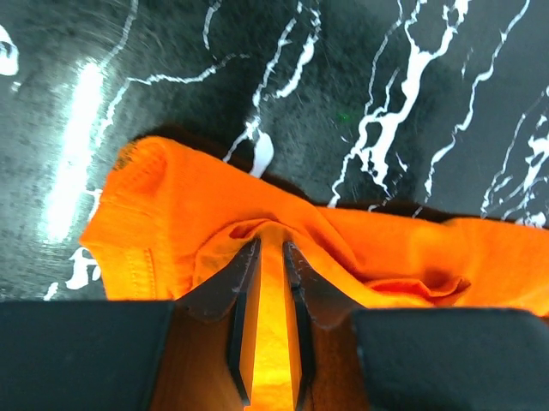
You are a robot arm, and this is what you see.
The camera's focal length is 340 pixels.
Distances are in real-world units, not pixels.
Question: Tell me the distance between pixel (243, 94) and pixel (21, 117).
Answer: They're about 8.2 cm apart.

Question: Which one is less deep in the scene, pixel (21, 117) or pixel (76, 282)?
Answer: That's pixel (21, 117).

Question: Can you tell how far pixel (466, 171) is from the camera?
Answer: Maybe 17.8 cm.

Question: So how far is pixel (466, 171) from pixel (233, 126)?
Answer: Around 12.7 cm.

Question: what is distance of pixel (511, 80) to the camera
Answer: Its depth is about 16.1 cm.

